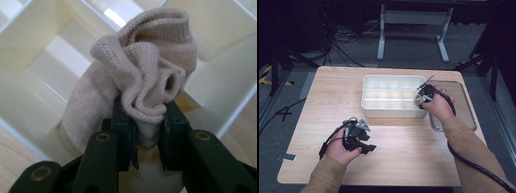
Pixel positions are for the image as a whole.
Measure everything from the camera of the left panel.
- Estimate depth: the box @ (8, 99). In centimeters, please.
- 8.4 cm
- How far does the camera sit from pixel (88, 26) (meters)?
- 0.133 m
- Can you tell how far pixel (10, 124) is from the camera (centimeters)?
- 6.7 cm
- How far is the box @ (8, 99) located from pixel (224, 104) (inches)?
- 4.2 in
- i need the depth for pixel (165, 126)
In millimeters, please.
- 73 mm
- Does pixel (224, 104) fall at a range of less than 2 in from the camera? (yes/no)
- No
